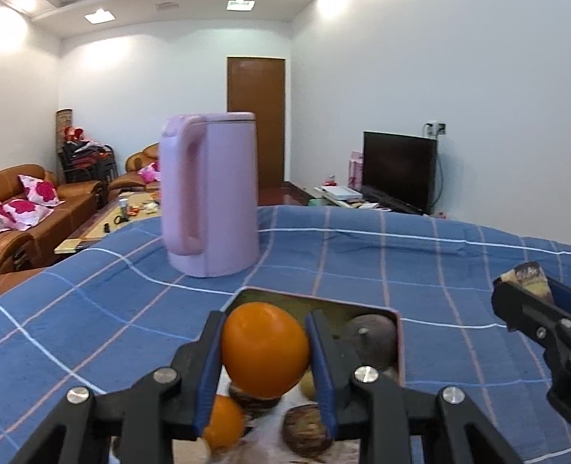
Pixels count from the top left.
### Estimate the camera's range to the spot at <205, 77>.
372.2 centimetres

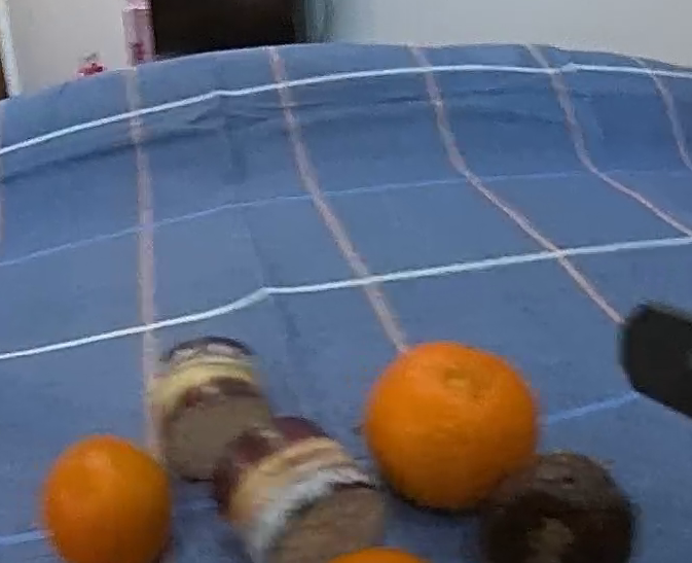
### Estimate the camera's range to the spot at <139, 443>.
18.3 centimetres

